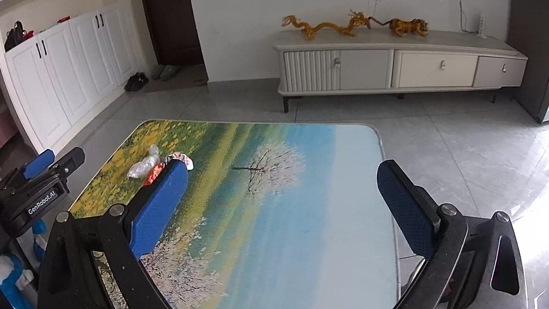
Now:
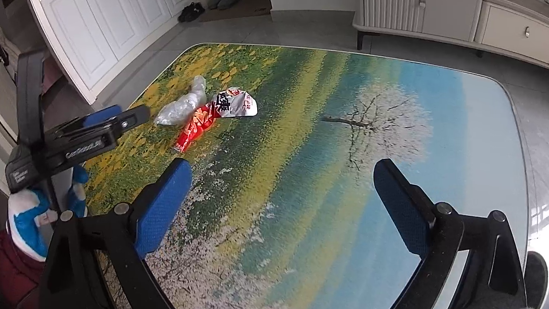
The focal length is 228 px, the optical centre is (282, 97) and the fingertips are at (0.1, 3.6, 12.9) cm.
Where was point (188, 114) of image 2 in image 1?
[149, 170]
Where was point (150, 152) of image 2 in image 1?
[124, 197]
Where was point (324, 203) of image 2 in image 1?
[234, 213]
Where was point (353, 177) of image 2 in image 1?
[251, 199]
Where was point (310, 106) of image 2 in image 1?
[225, 161]
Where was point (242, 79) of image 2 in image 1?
[183, 146]
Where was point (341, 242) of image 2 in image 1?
[245, 234]
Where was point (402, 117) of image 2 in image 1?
[284, 162]
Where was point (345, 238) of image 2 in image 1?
[247, 232]
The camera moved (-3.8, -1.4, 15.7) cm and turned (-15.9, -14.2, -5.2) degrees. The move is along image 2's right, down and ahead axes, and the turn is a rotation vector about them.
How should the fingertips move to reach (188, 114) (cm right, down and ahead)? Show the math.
Match in image 1: (149, 170)
Lens distortion: too large to triangulate
Depth by eye ~ 25.7 cm
Right of the camera ~ -11.3 cm
Down from the camera ~ 2.0 cm
Offset = (right, down, depth) - fingertips = (-11.3, 2.0, 25.7) - (0.1, 3.6, 12.9) = (-11.4, -1.6, 12.8) cm
Between the fingers? no
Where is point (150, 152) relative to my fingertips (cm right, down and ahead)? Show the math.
Match in image 1: (124, 197)
Lens distortion: too large to triangulate
Depth by eye ~ 25.7 cm
Right of the camera ~ -17.5 cm
Down from the camera ~ 7.3 cm
Offset = (right, down, depth) - fingertips = (-17.5, 7.3, 25.7) - (0.1, 3.6, 12.9) = (-17.6, 3.7, 12.8) cm
Between the fingers? no
